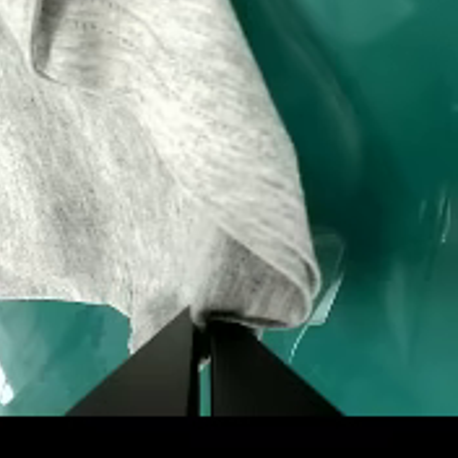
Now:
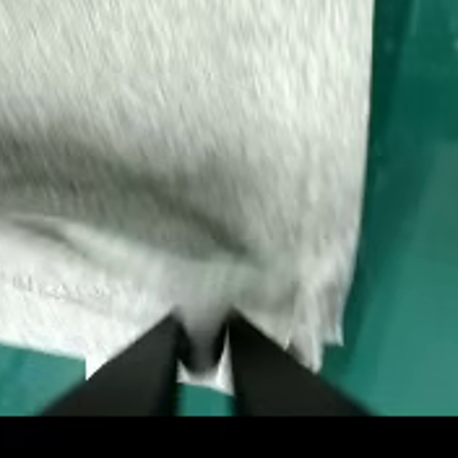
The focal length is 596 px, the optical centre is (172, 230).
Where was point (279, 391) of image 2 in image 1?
on the gripper
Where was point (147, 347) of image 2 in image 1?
on the gripper
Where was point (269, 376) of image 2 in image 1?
on the gripper
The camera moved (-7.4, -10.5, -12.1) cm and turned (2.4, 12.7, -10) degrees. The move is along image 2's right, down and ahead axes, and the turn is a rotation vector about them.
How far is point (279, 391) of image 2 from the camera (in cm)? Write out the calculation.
Same point in image 1: it moves with the camera, so can't triangulate
Depth: about 11.3 cm
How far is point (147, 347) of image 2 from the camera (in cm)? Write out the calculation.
Same point in image 1: it moves with the camera, so can't triangulate
Depth: about 13.5 cm
